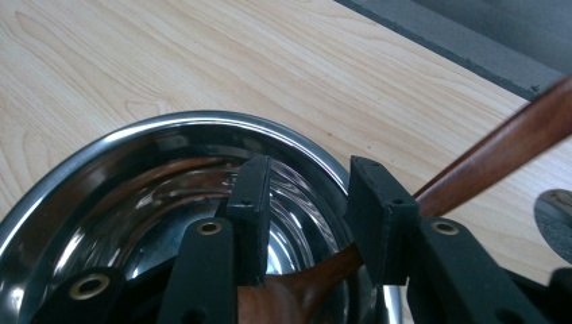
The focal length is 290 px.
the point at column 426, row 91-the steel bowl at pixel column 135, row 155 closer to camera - the steel bowl at pixel column 135, row 155
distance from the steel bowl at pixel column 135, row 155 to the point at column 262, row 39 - 145 mm
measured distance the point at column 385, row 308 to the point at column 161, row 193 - 104 mm
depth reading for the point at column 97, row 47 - 206 mm
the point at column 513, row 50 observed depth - 1191 mm
